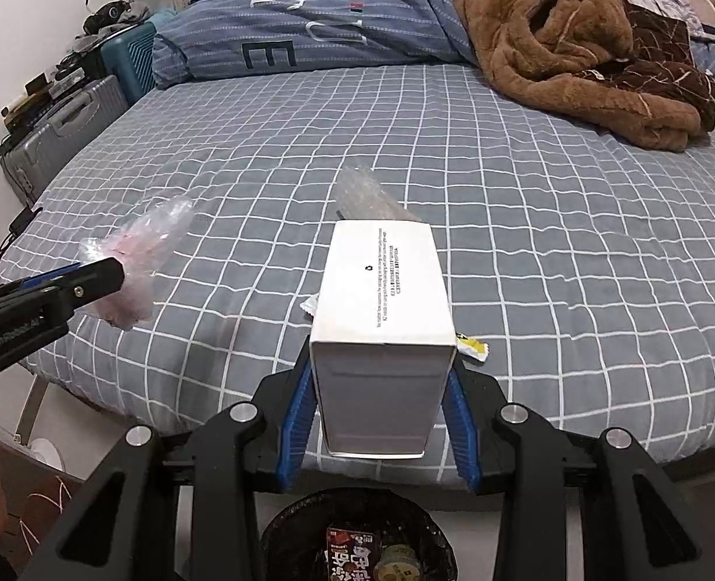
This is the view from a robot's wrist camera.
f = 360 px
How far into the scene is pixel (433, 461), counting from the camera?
26.1 centimeters
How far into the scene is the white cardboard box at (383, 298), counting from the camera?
10.7 centimeters
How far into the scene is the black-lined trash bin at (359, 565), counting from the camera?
52.0 centimeters
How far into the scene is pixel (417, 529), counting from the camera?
43.3 centimeters
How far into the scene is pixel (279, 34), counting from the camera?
75.8 centimeters
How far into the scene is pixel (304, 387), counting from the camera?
9.4 centimeters
